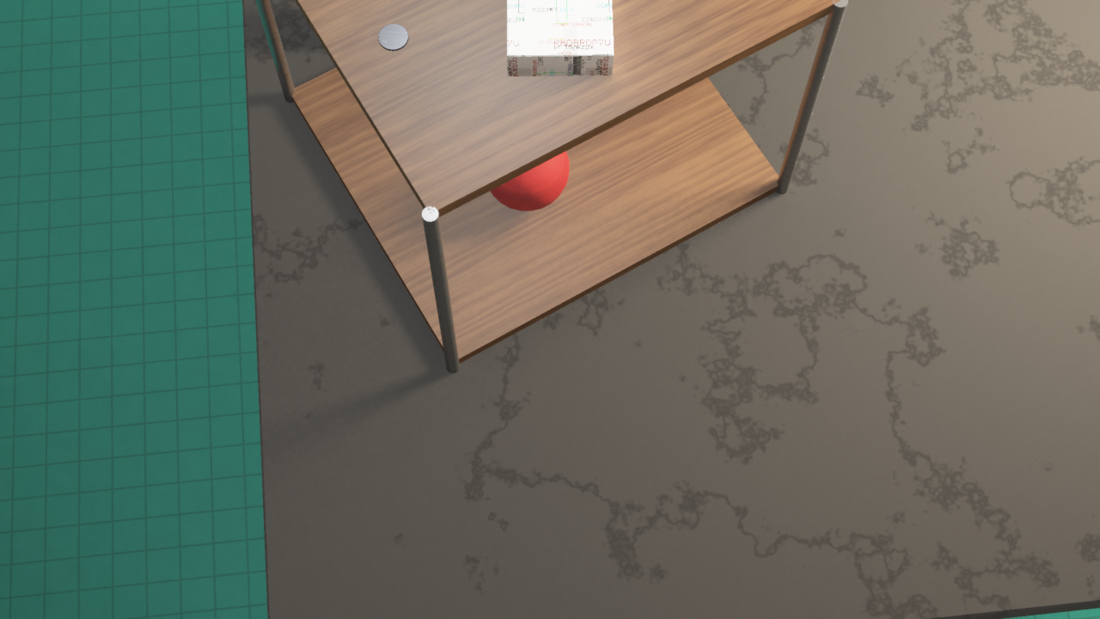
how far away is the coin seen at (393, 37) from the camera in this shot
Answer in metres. 1.16 meters.
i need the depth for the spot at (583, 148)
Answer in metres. 1.46 meters.
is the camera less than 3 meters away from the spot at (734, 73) Yes.
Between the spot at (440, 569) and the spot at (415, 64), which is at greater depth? The spot at (440, 569).
